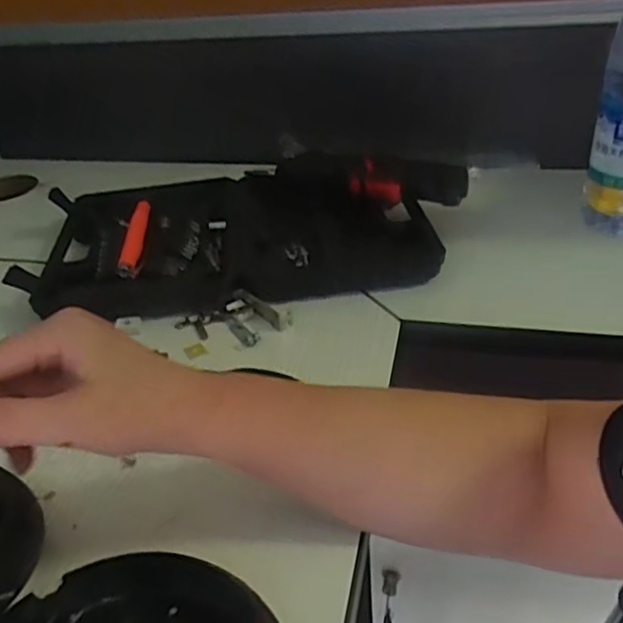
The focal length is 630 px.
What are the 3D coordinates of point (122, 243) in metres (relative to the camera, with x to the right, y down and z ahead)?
(-0.176, -0.063, 0.575)

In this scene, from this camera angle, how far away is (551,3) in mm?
597

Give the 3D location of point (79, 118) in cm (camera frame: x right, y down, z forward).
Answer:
(-30.8, -25.6, 82.4)

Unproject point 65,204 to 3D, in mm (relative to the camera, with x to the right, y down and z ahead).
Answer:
(-248, -107, 624)

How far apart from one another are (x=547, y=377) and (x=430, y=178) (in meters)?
0.19

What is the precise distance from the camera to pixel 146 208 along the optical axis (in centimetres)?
62.2

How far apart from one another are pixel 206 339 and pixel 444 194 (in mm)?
241

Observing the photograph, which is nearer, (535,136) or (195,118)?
(535,136)

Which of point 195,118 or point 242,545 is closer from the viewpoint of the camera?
point 242,545

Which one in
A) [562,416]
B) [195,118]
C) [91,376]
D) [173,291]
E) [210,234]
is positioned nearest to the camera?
[91,376]

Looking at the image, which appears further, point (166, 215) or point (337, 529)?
point (166, 215)

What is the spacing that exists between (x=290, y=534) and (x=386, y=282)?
0.25 meters

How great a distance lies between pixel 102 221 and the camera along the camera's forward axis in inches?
24.07

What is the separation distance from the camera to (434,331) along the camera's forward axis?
48.6 cm

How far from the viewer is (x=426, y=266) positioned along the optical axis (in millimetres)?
518

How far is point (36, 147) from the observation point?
86.2 centimetres

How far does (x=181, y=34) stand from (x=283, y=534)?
1.849 ft

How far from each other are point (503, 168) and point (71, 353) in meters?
0.54

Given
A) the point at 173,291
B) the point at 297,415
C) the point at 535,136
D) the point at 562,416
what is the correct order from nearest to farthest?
the point at 297,415 → the point at 562,416 → the point at 173,291 → the point at 535,136

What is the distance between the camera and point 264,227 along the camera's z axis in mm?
577

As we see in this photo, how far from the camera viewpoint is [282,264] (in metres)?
0.56

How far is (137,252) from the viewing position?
21.69 inches

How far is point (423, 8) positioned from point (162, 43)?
0.968ft
